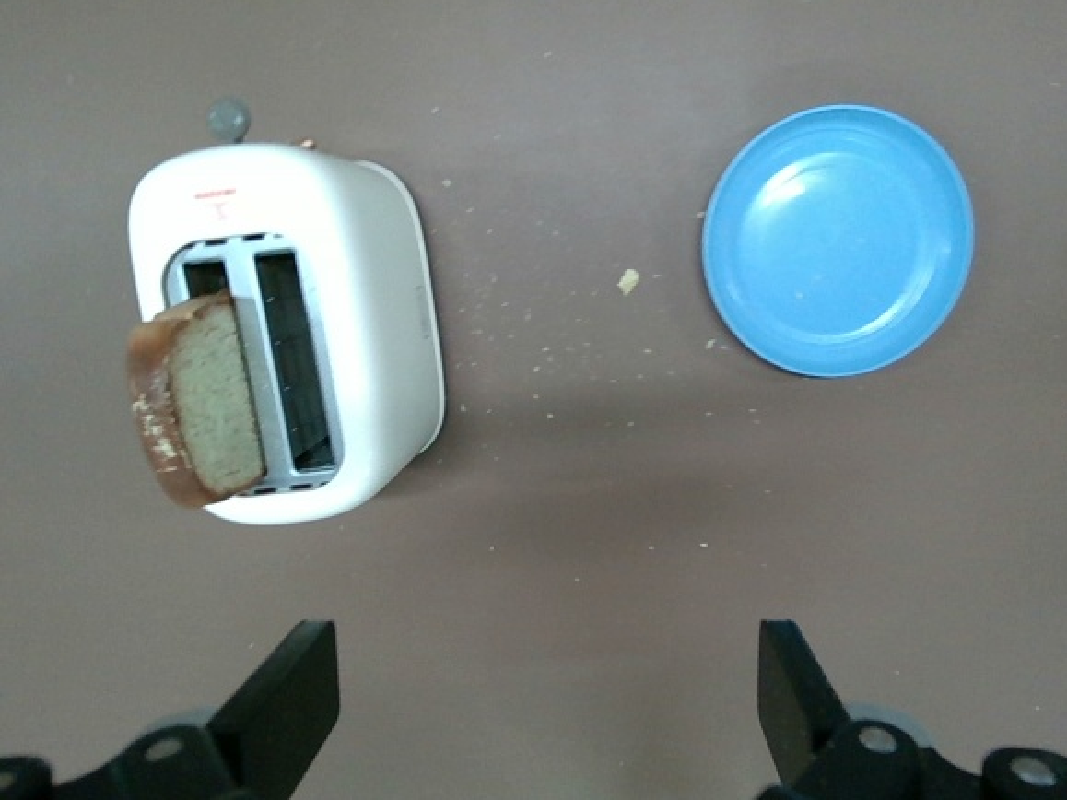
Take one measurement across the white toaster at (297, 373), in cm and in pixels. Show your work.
True size: about 21.5 cm
Edge pixels: (259, 143), (321, 516)
Size in the image = sqrt((321 - 259)^2 + (516 - 143)^2) = 378 px
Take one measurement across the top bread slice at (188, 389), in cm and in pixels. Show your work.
True size: about 10.2 cm
Edge pixels: (173, 307), (211, 502)
Size in the image = sqrt((211 - 173)^2 + (502 - 307)^2) = 199 px
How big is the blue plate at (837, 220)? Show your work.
True size: about 19.8 cm
Edge pixels: (837, 105), (837, 375)
Size in the image = 375 - 105 = 270 px
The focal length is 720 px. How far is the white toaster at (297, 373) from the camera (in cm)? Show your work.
Depth = focal length * true size / size in the image = 720 * 21.5 / 378 = 41.0 cm
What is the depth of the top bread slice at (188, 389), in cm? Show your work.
Depth = focal length * true size / size in the image = 720 * 10.2 / 199 = 36.9 cm
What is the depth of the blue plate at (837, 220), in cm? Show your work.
Depth = focal length * true size / size in the image = 720 * 19.8 / 270 = 52.8 cm
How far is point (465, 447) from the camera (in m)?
0.580
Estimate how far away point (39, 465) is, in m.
0.587
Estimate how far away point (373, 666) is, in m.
0.615
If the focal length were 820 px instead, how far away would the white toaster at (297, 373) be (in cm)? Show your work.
Depth = focal length * true size / size in the image = 820 * 21.5 / 378 = 46.6 cm
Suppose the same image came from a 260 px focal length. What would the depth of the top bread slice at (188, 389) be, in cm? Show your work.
Depth = focal length * true size / size in the image = 260 * 10.2 / 199 = 13.3 cm
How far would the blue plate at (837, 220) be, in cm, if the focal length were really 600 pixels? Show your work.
Depth = focal length * true size / size in the image = 600 * 19.8 / 270 = 44.0 cm
